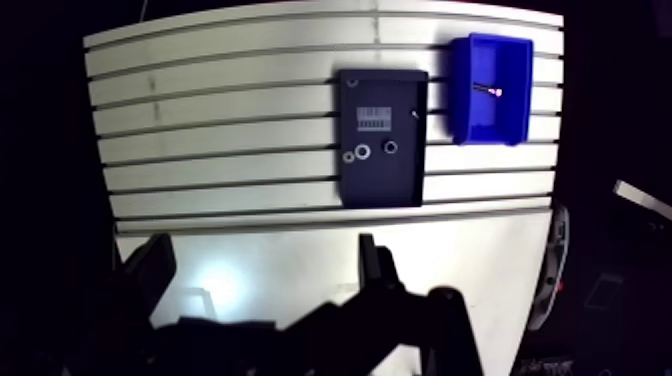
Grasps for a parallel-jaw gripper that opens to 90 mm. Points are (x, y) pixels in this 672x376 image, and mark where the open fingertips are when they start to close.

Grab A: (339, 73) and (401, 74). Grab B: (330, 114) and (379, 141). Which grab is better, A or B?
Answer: B

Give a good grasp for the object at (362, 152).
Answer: [[331, 139], [380, 139]]

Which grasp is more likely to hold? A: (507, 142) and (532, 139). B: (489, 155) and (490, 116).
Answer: B

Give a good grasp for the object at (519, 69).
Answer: [[446, 60], [479, 61]]

